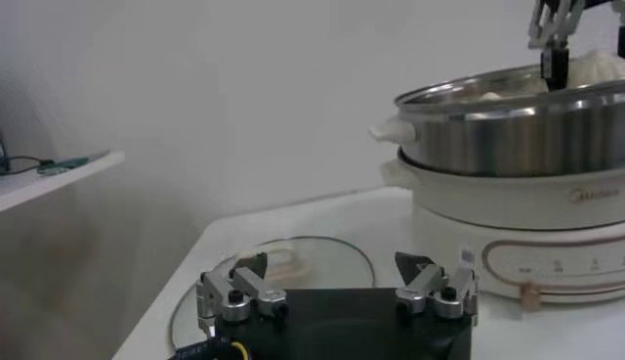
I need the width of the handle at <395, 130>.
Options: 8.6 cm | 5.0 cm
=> 5.0 cm
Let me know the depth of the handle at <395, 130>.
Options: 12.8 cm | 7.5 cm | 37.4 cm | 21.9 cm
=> 37.4 cm
